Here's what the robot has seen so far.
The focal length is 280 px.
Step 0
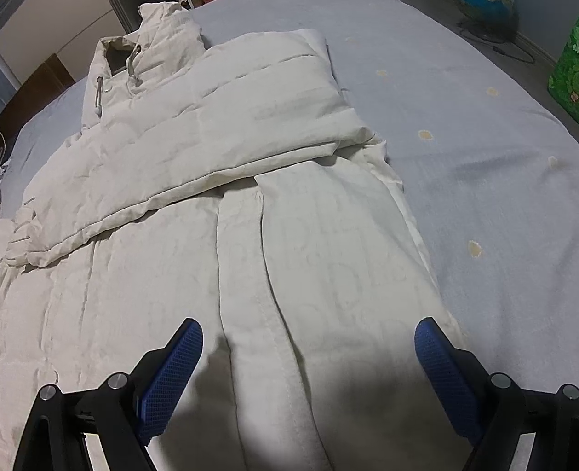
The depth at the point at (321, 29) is 13.6 inches.
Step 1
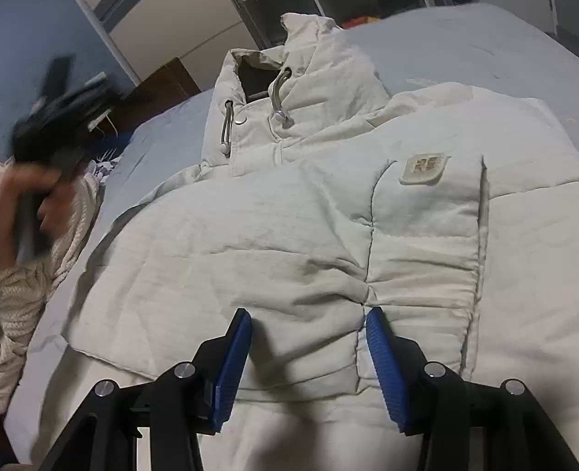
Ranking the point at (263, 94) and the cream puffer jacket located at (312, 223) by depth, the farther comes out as the point at (263, 94).
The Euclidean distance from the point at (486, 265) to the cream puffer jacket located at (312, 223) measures 3.6 inches.
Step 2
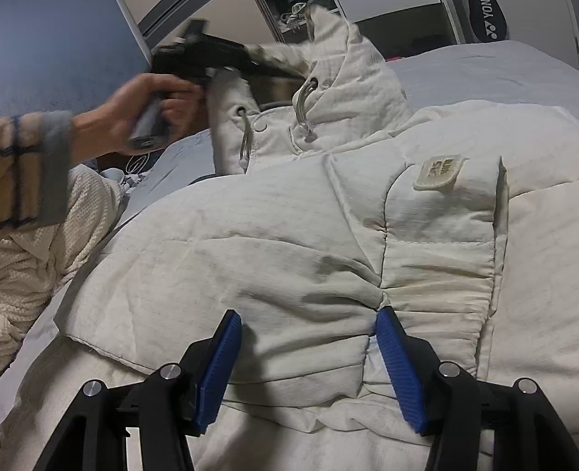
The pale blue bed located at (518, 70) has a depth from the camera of 12.4 inches.
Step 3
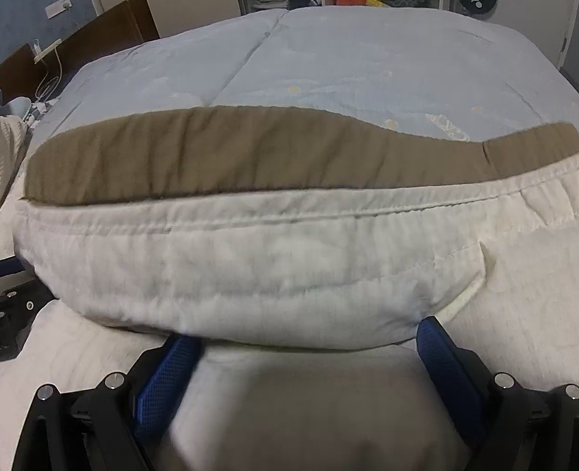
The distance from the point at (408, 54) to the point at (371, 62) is 2.7 inches.
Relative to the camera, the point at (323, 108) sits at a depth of 10.8 inches.
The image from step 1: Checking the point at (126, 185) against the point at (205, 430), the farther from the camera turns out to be the point at (126, 185).
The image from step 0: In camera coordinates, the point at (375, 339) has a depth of 4.0 inches.
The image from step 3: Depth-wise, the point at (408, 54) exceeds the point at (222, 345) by 8.3 inches.
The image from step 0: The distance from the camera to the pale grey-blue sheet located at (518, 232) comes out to 5.5 inches.
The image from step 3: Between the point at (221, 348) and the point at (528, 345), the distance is 5.8 inches.
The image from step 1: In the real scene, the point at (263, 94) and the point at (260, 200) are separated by 8.1 inches, point to point.
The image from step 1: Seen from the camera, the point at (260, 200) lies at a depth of 6.5 inches.
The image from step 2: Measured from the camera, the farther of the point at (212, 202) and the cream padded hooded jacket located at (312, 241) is the point at (212, 202).
